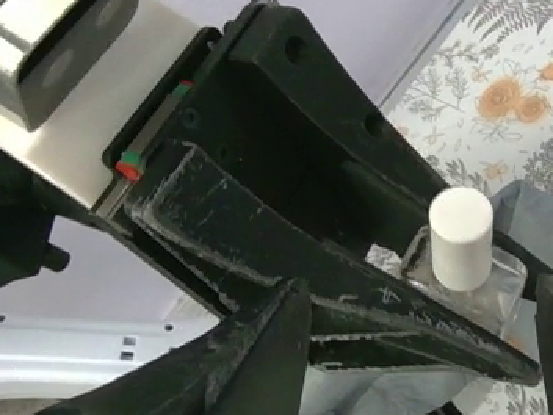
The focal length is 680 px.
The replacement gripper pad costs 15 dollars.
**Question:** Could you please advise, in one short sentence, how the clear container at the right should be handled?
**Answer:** Grip it gently and keep it upright, in case it is fragile or holds something.

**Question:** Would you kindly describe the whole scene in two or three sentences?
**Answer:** A scuffed black gripper attached to a metallic mount fills much of the view. Near its fingertips at the right is a clear container with a white cylindrical top. Behind it are pale surfaces and a white area with a floral pattern in orange and grey.

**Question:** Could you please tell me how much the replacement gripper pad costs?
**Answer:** 15 dollars

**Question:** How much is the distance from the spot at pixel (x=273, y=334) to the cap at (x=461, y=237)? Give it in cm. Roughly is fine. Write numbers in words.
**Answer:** Six centimetres

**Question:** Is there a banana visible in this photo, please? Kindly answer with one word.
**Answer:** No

